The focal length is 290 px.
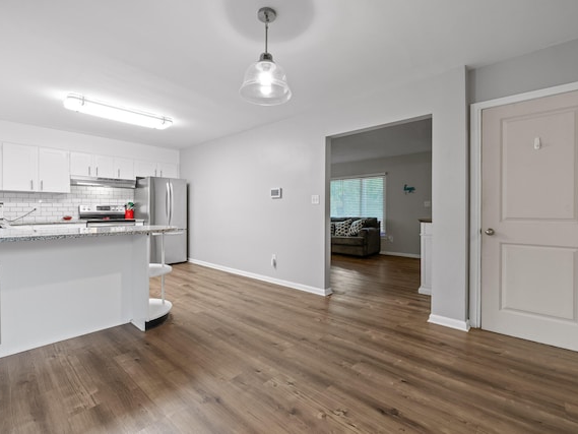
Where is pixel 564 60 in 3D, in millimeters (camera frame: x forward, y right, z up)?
(2385, 2165, 1233)

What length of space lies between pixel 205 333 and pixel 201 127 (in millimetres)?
3238

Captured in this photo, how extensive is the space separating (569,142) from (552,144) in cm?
10

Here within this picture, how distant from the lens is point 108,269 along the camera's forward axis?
2.61 meters

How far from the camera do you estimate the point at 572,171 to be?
92.5 inches

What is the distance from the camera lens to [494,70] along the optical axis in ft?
8.78

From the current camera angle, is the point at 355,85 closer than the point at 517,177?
No

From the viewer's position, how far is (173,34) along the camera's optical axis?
2.16 m

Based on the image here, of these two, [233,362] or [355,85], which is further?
[355,85]

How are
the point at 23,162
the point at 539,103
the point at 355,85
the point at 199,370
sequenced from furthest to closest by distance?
the point at 23,162, the point at 355,85, the point at 539,103, the point at 199,370

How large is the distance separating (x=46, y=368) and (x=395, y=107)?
373 centimetres

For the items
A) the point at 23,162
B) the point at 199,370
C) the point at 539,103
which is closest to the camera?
the point at 199,370

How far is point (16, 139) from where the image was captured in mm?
4249

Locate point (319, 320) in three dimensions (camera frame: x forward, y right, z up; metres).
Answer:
(2.90, 0.30, -1.02)

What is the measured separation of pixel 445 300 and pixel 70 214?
18.9 ft

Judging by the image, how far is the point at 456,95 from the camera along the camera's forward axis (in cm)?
274

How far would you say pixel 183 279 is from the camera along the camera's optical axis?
4489 millimetres

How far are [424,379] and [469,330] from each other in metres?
1.10

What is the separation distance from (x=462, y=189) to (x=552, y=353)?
4.66 feet

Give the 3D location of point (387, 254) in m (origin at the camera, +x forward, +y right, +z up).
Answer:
(7.33, 2.43, -0.93)

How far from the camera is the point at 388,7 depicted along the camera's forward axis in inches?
76.1

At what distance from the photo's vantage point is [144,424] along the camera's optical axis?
4.78ft

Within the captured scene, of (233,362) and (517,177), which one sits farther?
(517,177)
